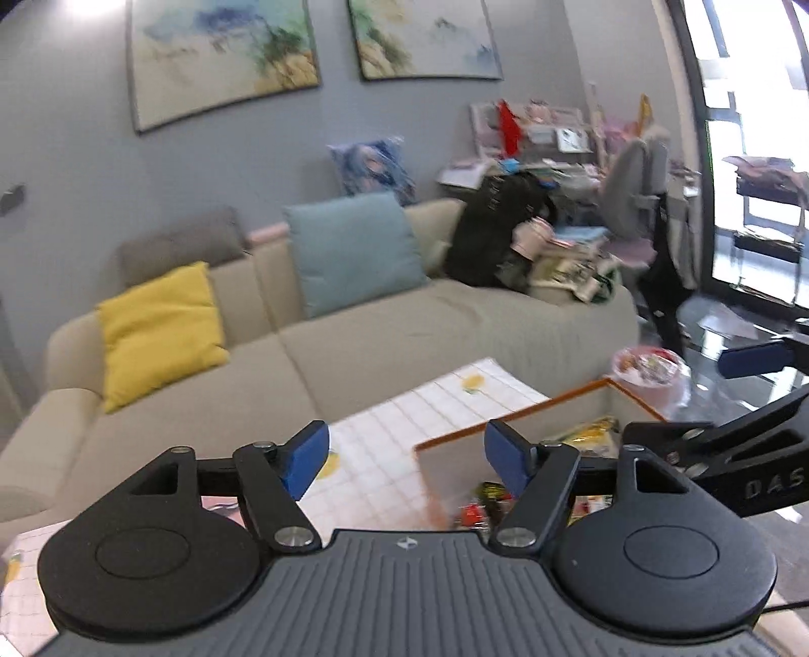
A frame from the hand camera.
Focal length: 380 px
How far is the yellow cushion at (x=164, y=334) to the blue cushion at (x=355, y=249)?
A) 27 inches B) 15 inches
A) 27 inches
The blue cushion at (x=355, y=249) — how wide is it in reality?
A) 17 inches B) 25 inches
A) 17 inches
What depth does the camera see the blue cushion at (x=355, y=249) at?
A) 50 inches B) 94 inches C) 26 inches
A) 50 inches
How far is the yellow cushion at (x=164, y=334) from where the picture was taken?
A) 38 inches B) 19 inches
A) 38 inches
